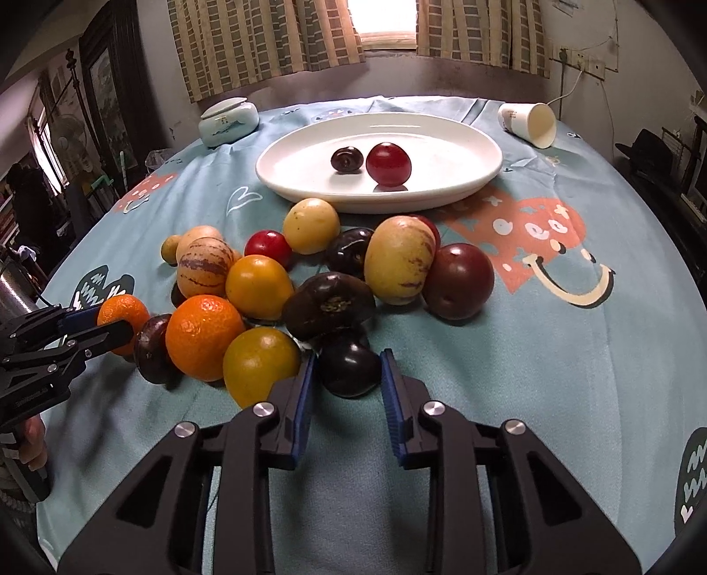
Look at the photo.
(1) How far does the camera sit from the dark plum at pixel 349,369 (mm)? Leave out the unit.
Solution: 113
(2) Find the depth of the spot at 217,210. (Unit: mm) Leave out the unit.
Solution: 267
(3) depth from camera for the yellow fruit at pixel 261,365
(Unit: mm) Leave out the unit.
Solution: 107
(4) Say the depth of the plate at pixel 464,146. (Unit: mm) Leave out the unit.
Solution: 266
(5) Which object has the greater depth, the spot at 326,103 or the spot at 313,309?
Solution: spot at 326,103
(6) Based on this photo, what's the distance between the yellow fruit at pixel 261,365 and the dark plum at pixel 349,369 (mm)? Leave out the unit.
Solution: 38
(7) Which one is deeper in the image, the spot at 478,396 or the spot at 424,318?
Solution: spot at 424,318
